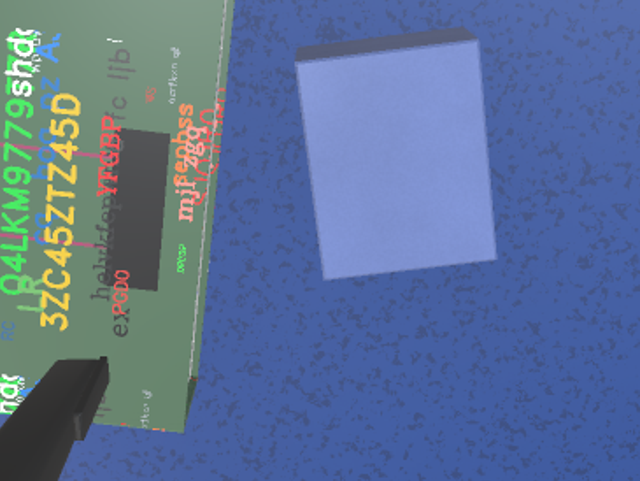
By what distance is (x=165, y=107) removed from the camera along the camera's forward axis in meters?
0.240

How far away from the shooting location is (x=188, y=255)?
25.1 centimetres

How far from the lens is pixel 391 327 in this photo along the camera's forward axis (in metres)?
0.292

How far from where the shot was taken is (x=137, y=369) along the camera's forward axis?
0.261 meters

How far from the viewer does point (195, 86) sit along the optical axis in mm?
238

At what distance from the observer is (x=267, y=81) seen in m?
0.269

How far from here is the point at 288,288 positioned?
0.945 feet

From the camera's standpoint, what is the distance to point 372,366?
0.296 metres
